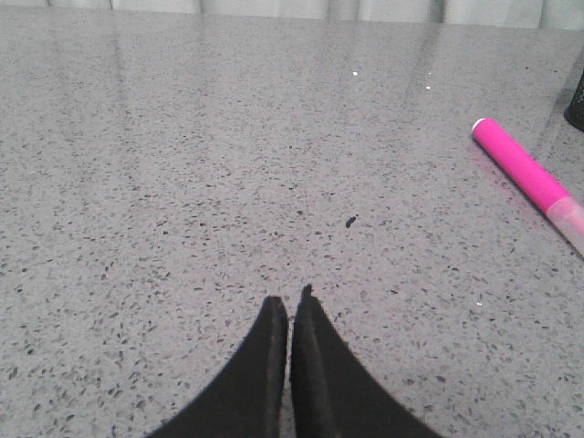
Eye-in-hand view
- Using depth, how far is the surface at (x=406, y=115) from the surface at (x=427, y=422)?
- around 0.240 meters
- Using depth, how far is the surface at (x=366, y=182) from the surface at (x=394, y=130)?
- around 0.074 meters
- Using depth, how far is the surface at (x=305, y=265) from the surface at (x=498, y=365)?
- around 0.083 meters
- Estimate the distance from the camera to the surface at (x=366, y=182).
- around 0.258 meters
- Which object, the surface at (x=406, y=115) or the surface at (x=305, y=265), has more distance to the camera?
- the surface at (x=406, y=115)
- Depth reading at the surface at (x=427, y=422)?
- around 0.143 meters
